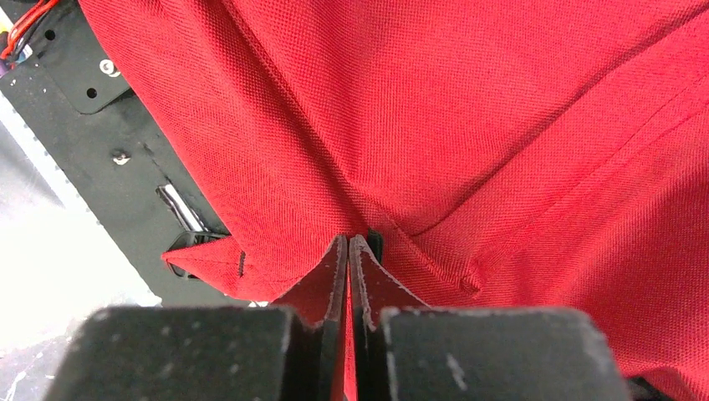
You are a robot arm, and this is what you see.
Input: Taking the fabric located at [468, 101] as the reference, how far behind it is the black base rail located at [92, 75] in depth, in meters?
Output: 0.058 m
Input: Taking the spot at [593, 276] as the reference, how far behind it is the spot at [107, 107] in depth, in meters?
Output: 0.047 m
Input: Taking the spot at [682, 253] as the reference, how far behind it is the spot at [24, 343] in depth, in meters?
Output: 0.085 m
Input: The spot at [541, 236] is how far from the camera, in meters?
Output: 0.181 m
